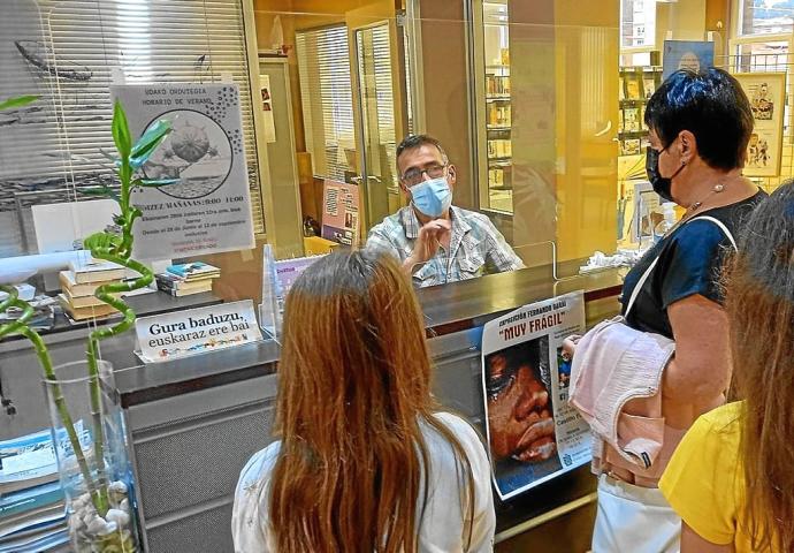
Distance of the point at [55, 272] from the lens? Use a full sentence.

From the lens, the point at [55, 272] is about 2.37 m away.

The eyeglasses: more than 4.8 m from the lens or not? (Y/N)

N.

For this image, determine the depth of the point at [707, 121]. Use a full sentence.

The camera is separated from the point at [707, 121] by 2.10 m.

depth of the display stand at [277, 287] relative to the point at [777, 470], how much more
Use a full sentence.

The additional distance from the camera to the display stand at [277, 287], beyond the point at [777, 470], is 0.74 m.

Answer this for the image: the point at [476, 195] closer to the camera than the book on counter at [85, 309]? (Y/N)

N.

